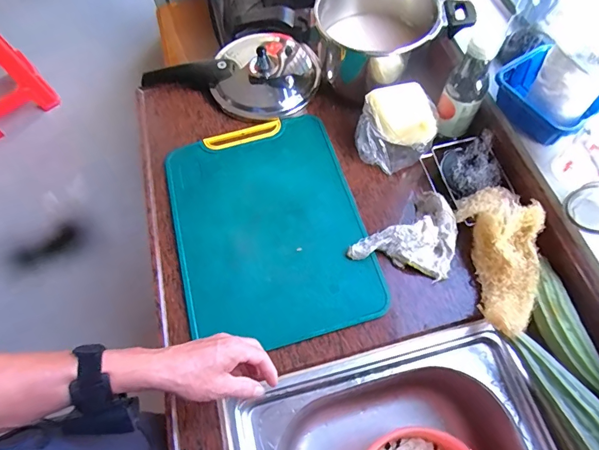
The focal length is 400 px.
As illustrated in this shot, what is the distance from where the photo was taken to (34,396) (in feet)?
1.24

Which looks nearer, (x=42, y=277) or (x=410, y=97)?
(x=410, y=97)

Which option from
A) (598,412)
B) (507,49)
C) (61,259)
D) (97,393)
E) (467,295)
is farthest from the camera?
(61,259)

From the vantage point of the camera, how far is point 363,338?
58.1cm

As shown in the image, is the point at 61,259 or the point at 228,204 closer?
the point at 228,204

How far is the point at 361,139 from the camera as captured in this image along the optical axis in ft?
2.24

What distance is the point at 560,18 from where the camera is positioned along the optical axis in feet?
1.55

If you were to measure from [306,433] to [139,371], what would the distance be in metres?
0.40

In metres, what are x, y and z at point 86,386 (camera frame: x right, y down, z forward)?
(-0.211, 0.160, 0.395)

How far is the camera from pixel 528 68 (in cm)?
62.2

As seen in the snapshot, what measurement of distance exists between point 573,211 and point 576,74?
18.2cm

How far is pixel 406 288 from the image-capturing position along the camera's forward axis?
0.61 meters

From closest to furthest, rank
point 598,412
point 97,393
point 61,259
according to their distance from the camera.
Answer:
point 97,393 < point 598,412 < point 61,259

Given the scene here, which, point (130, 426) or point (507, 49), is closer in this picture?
point (130, 426)

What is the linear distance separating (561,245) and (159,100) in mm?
749

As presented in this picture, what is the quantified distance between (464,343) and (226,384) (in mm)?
351

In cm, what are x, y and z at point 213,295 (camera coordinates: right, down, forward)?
(-13.4, 11.0, 62.6)

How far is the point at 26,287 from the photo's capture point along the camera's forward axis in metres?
1.98

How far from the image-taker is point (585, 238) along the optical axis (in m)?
0.53

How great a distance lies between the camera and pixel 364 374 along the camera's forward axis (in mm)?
578

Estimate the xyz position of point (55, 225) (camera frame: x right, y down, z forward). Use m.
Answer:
(-1.169, 0.004, 1.916)

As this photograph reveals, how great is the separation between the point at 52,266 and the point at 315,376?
1.88 m

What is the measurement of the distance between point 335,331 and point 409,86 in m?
0.41
